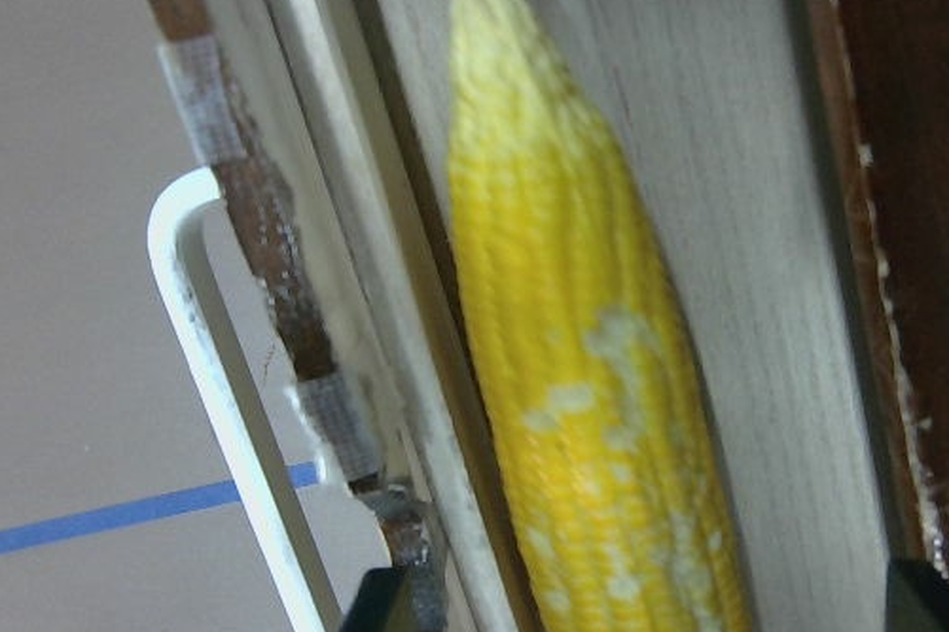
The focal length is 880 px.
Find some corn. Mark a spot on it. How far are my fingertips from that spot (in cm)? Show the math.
Where the fingertips would meet: pixel (643, 592), depth ≈ 16.0 cm
Corn: pixel (572, 313), depth ≈ 18.0 cm
Ahead = object depth - fingertip depth = 18.0 - 16.0 = 2.0 cm
Right of the fingertips ≈ -1.3 cm
Down from the fingertips ≈ -5.0 cm
Total distance = √(ahead² + right² + down²) = √(2.0² + (-1.3)² + (-5.0)²) = 5.5 cm
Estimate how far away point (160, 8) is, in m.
0.140
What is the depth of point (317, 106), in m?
0.168
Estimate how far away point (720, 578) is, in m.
0.200
